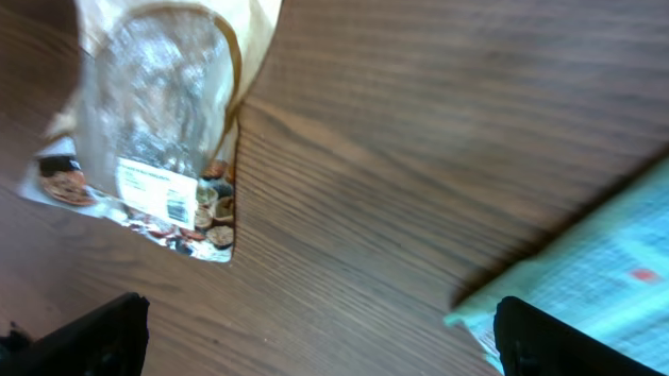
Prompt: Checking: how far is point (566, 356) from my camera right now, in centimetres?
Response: It's about 6.9 cm away.

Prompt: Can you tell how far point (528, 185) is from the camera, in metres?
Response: 0.158 m.

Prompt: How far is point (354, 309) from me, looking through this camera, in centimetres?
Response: 21.0 cm, roughly.

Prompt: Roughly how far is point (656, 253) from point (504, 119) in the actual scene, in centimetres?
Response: That's roughly 7.5 cm.

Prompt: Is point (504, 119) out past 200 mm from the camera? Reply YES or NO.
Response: NO

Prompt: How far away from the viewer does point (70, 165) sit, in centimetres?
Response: Roughly 23.5 cm from the viewpoint.

